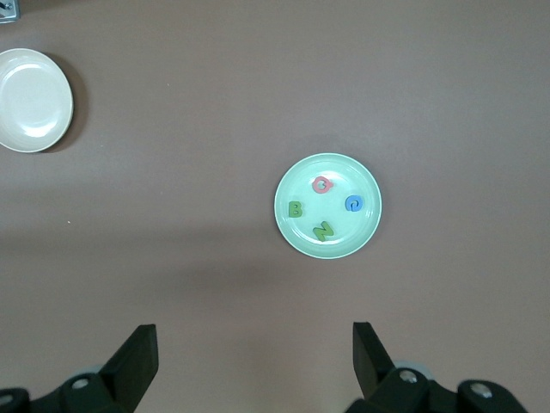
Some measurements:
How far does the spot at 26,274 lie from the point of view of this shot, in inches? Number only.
28.1

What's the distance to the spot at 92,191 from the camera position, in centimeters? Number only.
68.0

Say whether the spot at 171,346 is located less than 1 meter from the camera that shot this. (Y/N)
Y

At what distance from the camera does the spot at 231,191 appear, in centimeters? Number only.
65.6

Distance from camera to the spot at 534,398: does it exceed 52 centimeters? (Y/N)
Y

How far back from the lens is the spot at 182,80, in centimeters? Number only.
64.0

